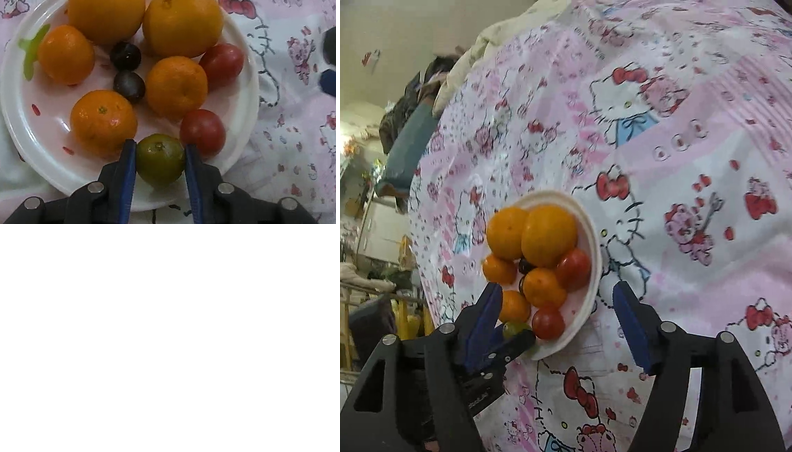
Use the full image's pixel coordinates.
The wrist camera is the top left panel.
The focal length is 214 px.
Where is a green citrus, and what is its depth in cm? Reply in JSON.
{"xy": [160, 160], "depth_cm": 10.7}
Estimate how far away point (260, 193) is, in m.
0.146
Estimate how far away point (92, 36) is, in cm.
14.2
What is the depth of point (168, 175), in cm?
10.8
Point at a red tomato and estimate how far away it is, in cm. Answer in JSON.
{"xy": [203, 133], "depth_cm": 13.0}
